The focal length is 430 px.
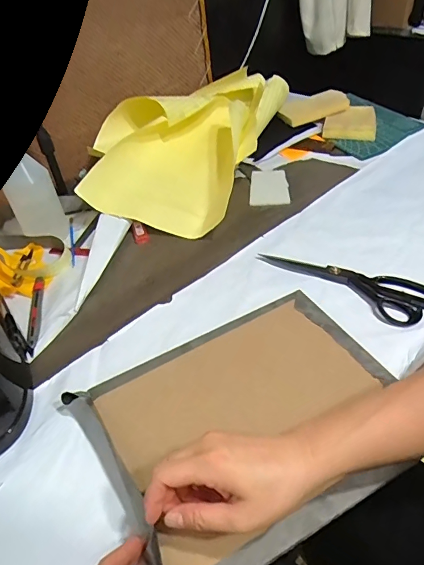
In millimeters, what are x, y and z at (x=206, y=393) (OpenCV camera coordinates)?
(-7, 128, 492)

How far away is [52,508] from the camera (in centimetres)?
41.3

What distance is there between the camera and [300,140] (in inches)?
36.31

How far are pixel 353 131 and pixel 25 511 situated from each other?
911 mm

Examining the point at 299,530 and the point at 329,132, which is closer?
the point at 299,530

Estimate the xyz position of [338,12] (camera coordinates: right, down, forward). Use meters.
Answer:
(0.345, -0.737, 1.168)

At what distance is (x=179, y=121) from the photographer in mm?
858

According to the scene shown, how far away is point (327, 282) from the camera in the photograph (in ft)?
2.011

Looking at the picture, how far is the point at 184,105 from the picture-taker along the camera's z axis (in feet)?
2.861

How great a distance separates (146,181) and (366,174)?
0.416 metres

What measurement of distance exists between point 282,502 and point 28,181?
600 millimetres

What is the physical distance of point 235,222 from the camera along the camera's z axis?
0.724 metres

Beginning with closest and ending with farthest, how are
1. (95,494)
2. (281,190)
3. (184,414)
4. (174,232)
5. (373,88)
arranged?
(95,494), (184,414), (174,232), (281,190), (373,88)

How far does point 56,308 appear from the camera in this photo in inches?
24.52

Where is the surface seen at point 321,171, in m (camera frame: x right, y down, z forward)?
(0.220, -0.222, 0.858)

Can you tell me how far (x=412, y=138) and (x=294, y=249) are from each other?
435mm

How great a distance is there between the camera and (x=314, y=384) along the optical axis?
486mm

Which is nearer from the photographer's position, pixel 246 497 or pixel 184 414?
pixel 246 497

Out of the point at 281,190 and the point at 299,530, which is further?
the point at 281,190

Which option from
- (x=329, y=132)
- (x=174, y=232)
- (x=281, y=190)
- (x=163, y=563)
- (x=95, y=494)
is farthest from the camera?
(x=329, y=132)

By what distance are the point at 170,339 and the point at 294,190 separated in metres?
0.419

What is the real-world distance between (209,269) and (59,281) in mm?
233

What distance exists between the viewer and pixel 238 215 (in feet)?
2.433
